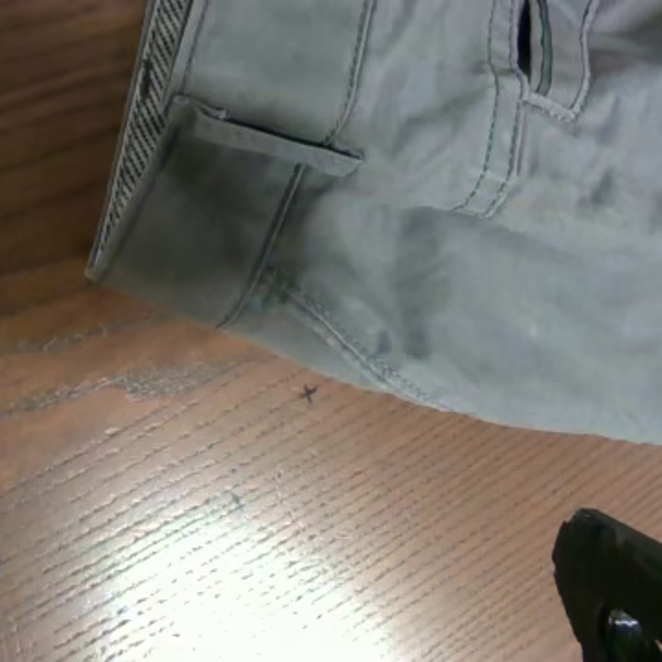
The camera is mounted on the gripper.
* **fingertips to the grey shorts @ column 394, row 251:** 4.4 inches
